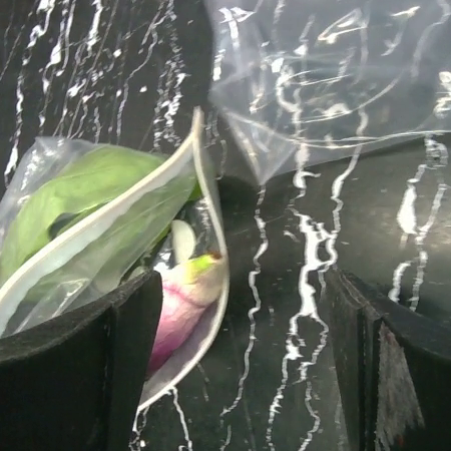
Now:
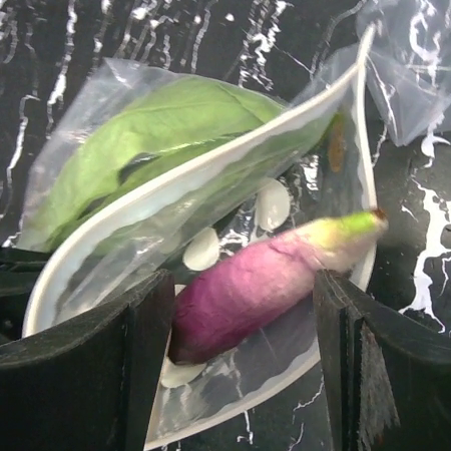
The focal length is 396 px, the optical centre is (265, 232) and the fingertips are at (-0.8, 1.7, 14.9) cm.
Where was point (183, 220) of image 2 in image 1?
[102, 264]
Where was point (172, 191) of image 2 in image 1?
[78, 243]
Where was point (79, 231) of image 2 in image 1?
[9, 282]
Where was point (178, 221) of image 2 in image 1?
[98, 265]
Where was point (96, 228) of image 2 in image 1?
[23, 278]
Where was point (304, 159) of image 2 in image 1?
[196, 204]
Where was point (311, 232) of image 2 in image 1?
[179, 270]
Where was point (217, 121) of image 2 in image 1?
[120, 181]
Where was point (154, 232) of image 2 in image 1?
[80, 275]
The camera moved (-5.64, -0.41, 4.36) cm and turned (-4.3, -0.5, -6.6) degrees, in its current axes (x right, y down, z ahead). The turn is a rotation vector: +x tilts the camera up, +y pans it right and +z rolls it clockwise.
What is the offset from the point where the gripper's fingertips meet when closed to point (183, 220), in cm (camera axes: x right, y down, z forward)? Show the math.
In image 1: (102, 264)
Lens distortion: small
Corrected for the turn = (102, 264) rotated by (4.3, 0.5, 6.6) degrees = (105, 216)
Shift in x = 105 - 183 = -78 px
Pixels from centre = 105 - 265 = -160 px
Depth = (focal length · move right - pixels from centre · move ahead) / shift = (396 · (-5.64) - (-160) · 4.36) / (-78) = (-2233.44 - (-697.6)) / (-78) = -1535.84 / (-78) = 19.7 cm
Right of the camera = (x - centre x) · depth / focal length = (183 - 265) · 19.7 / 396 = -4.1 cm
Down from the camera = (y - centre y) · depth / focal length = (220 - 232) · 19.7 / 396 = -0.6 cm
Offset = (right, down, depth) - fingertips = (-4.1, -0.6, 19.7) - (-0.8, 1.7, 14.9) = (-3.3, -2.3, 4.8) cm
Between the fingers? no
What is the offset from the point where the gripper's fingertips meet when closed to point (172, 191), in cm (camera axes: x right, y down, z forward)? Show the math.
In image 1: (78, 243)
Lens distortion: small
Corrected for the turn = (78, 243) rotated by (4.3, 0.5, 6.6) degrees = (83, 192)
Shift in x = 83 - 172 = -89 px
Pixels from centre = 83 - 265 = -182 px
Depth = (focal length · move right - pixels from centre · move ahead) / shift = (396 · (-5.64) - (-182) · 4.36) / (-89) = (-2233.44 - (-793.52)) / (-89) = -1439.92 / (-89) = 16.2 cm
Right of the camera = (x - centre x) · depth / focal length = (172 - 265) · 16.2 / 396 = -3.8 cm
Down from the camera = (y - centre y) · depth / focal length = (191 - 232) · 16.2 / 396 = -1.7 cm
Offset = (right, down, depth) - fingertips = (-3.8, -1.7, 16.2) - (-0.8, 1.7, 14.9) = (-3.0, -3.4, 1.3) cm
Between the fingers? no
